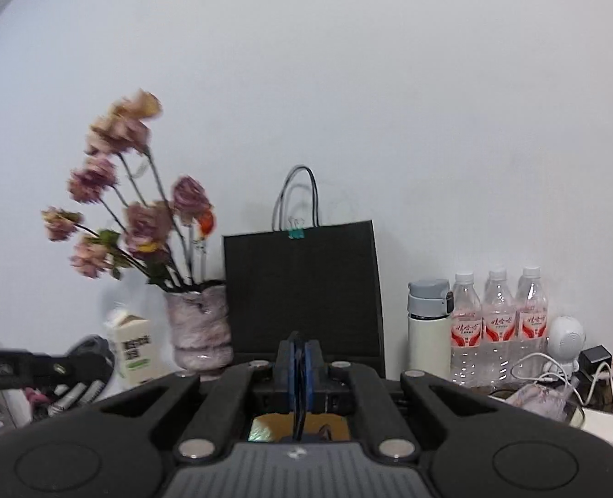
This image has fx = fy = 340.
* **the black paper bag near 302,290 vs the white flask near 428,332 closest:** the white flask
* **lens-to-spot at 430,187 distance:** 0.543 metres
* **the spot at 344,35 depth (from camera):** 0.547 metres
* **the spot at 175,213 camera range:** 0.486 metres
* **the spot at 571,220 distance from lens:** 0.476 metres
* **range to the spot at 114,33:** 0.674 metres
* **lens-to-spot at 402,186 distance:** 0.555 metres
* **point-to-point distance the black paper bag near 302,290–the white flask near 428,332:** 0.195 metres
